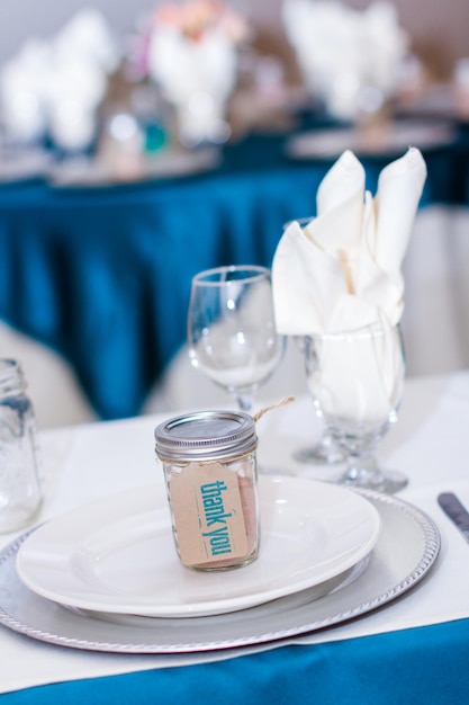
the napkin in glass @ (351, 280) width estimate: 106 mm
the kraft paper tag vs the wine glass @ (360, 398) nearer: The kraft paper tag
the glass mason jar @ (212, 487) breadth: 63 mm
the kraft paper tag span across: 48 mm
the wine glass @ (360, 398) real width: 70 mm
real length of the silver metal jar lid: 70 mm
max dimension of the white dinner plate @ (152, 568): 261 mm
